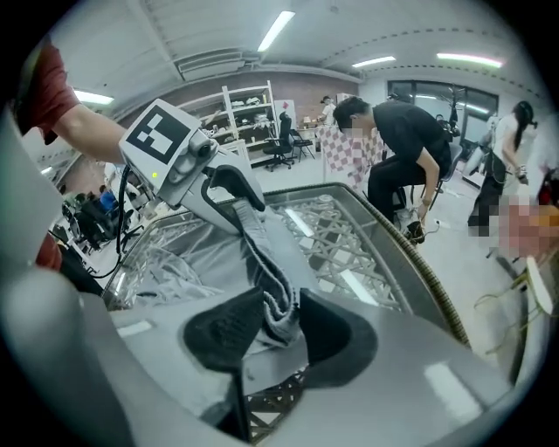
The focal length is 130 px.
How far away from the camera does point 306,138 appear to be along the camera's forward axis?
3.306m

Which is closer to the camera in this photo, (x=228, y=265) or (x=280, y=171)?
(x=228, y=265)

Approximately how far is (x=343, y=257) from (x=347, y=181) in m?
1.389

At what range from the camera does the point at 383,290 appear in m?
0.125

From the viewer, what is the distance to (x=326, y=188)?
31.9 centimetres

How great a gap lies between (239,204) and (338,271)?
168 mm

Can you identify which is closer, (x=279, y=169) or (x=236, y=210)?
(x=236, y=210)

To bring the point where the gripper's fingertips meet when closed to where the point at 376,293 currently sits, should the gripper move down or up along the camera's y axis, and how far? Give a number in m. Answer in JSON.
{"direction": "down", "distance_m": 0.031}

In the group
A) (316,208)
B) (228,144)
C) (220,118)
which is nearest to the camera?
(316,208)

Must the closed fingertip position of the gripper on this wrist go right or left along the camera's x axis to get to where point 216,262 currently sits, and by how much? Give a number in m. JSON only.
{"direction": "left", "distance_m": 0.075}

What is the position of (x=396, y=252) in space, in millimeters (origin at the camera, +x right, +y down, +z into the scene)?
(170, 44, 154)

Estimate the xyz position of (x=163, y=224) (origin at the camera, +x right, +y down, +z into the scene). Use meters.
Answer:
(-0.361, 0.005, 0.323)

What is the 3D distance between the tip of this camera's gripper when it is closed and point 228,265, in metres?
0.071

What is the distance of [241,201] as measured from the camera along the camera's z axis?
19.4cm

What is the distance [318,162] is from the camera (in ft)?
9.272

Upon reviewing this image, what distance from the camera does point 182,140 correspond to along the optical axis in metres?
0.104

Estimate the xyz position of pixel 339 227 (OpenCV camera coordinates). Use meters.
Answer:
(0.102, 0.008, 0.219)

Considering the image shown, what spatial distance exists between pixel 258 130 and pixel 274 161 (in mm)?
908

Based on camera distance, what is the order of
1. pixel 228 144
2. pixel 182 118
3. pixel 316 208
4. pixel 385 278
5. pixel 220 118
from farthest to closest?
pixel 220 118
pixel 228 144
pixel 316 208
pixel 385 278
pixel 182 118

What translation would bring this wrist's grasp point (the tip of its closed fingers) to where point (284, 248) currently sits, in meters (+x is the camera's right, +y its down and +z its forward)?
(0.011, -0.018, 0.071)

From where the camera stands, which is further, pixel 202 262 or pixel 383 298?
pixel 202 262

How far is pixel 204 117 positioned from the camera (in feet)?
7.385

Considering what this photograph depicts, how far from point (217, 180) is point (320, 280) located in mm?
212

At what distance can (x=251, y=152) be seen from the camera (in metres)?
3.174

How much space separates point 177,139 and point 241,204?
0.117 metres

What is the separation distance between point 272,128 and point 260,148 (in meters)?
0.600

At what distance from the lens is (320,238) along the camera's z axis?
209 mm
